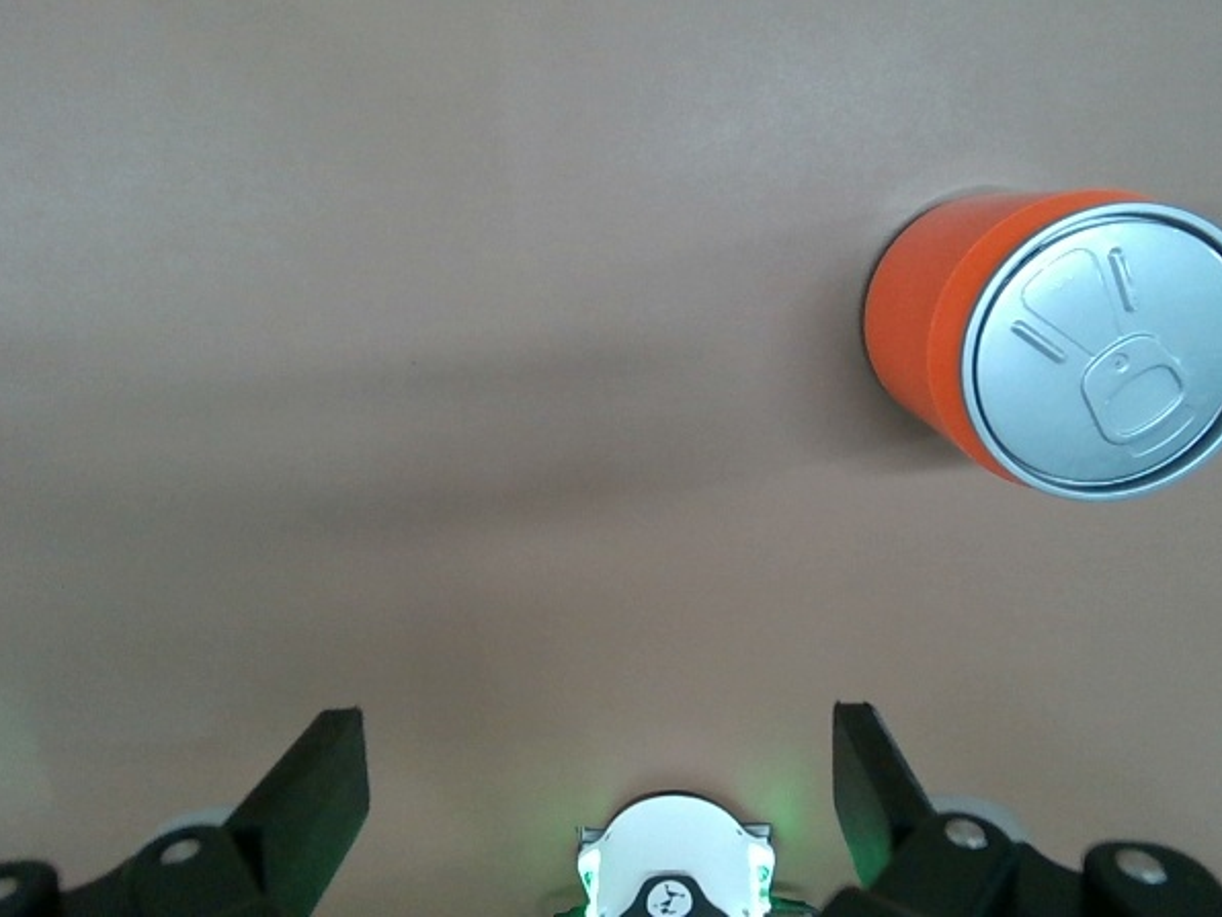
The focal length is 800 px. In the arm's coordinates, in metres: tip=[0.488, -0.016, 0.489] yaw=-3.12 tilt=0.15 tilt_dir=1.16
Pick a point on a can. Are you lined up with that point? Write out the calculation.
Can: at (1073, 333)
Where the gripper would land: (670, 353)
Gap right in the image ≈ 0.221 m
Gap up in the image ≈ 0.041 m
Image right, in the arm's axes = (cos(yaw), sin(yaw)) = (cos(-3.12), sin(-3.12)) = (-1.000, -0.022)
Image up, in the arm's axes = (-sin(yaw), cos(yaw)) = (0.022, -1.000)
Move = gap right × image right + gap up × image up = 0.221 × (-1.000, -0.022) + 0.041 × (0.022, -1.000) = (-0.220, -0.046) m
Target = tip + move = (0.488, -0.016) + (-0.220, -0.046) = (0.268, -0.062) m
Distance to move = √((-0.220)² + (-0.046)²) = 0.225 m
Lined up (within 0.02 m)? 0.225 ≥ 0.02, so no
